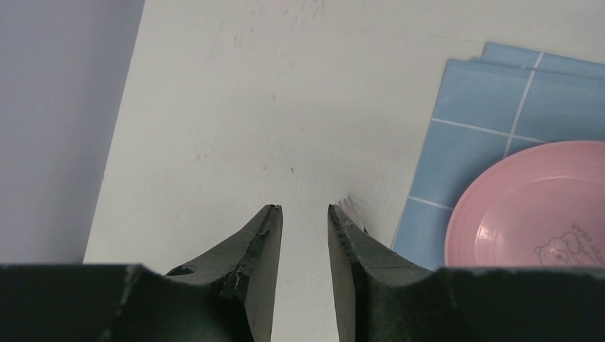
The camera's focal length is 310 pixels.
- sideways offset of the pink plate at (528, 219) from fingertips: right by 20 cm
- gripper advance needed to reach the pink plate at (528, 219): 7 cm
